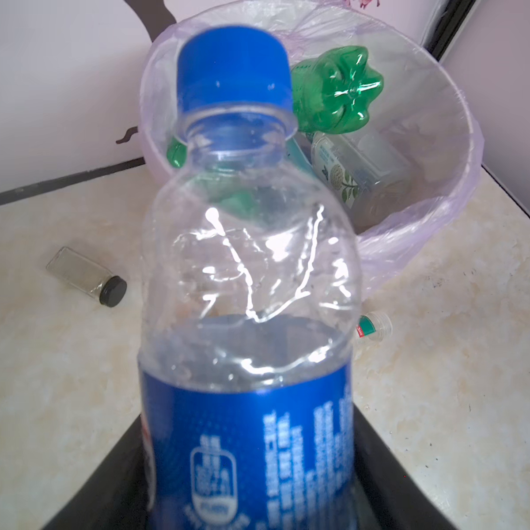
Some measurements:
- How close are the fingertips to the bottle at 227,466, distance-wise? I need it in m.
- Roughly 0.045 m.
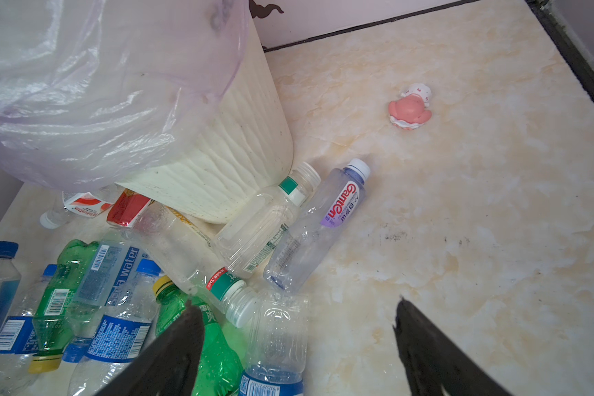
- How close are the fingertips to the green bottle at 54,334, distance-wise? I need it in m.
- Roughly 0.433 m.
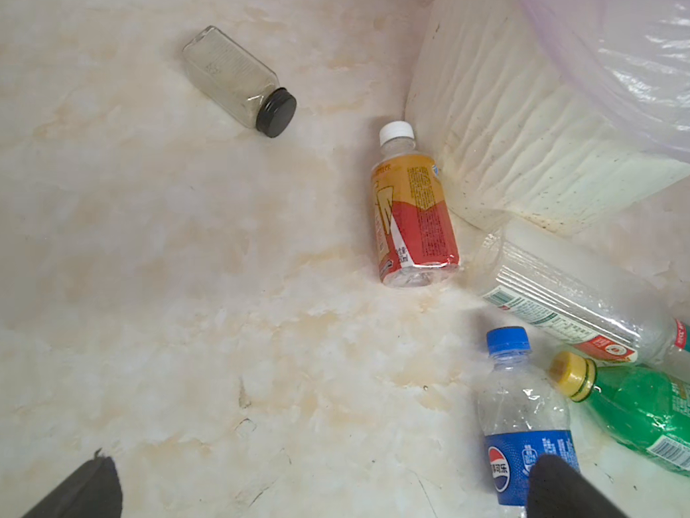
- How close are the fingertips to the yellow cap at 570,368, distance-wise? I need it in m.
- Roughly 0.295 m.
